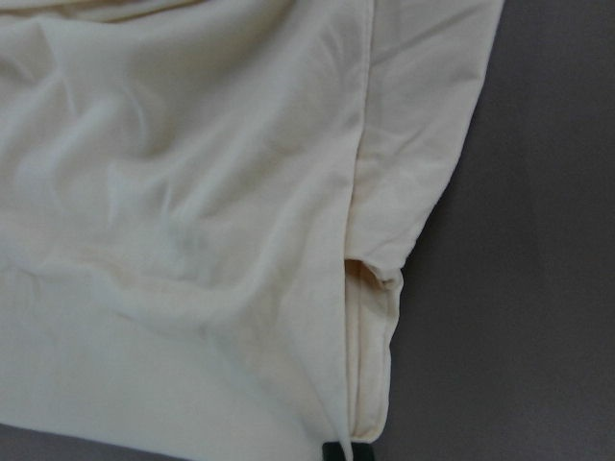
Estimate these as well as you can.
Prompt: closer to camera: the surface at (60, 212) or the surface at (332, 263)?
Response: the surface at (332, 263)

Prompt: How far does the camera sit from the surface at (592, 393)? A rough figure will do.
Response: 0.19 metres

Prompt: Tell me the distance between the surface at (166, 350) and the surface at (592, 393). A rough figure will do.
Response: 0.20 metres

Prompt: Compute the depth of the surface at (166, 350) in camera coordinates. A rough figure will do.
Response: 0.23 metres

Prompt: How far into the scene is the surface at (82, 136), counting from the camera? A rough figure will do.
Response: 0.24 metres

Prompt: Could you check if the surface at (368, 122) is closer to the camera than 0.09 metres? Answer yes or no.
Response: no

Prompt: Tell me how far it is between the surface at (332, 263) and the surface at (153, 294). A rough figure will do.
Response: 0.09 metres

Prompt: From the camera, how far is the surface at (153, 294)? A rough figure will do.
Response: 0.22 metres

